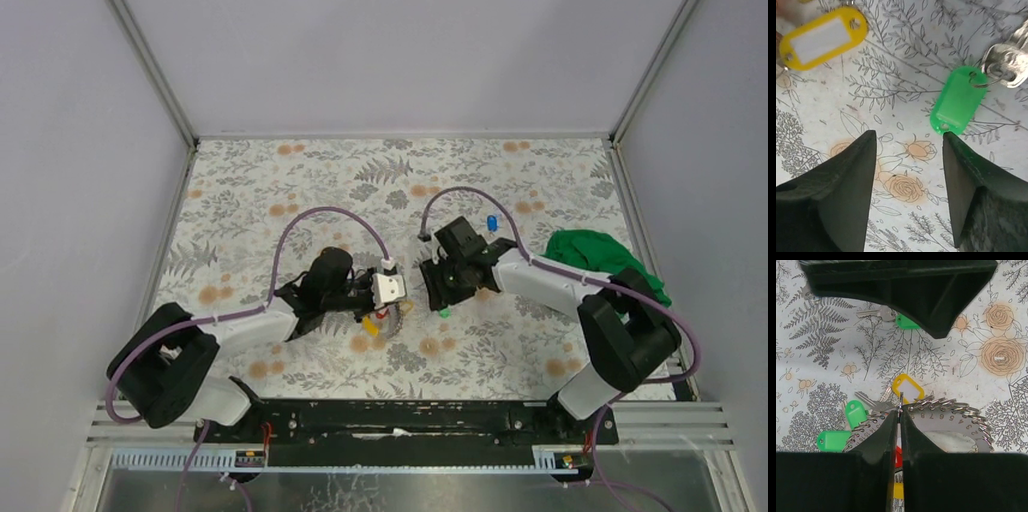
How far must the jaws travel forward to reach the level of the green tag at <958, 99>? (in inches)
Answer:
around 0.7 inches
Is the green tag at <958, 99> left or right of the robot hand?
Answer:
right
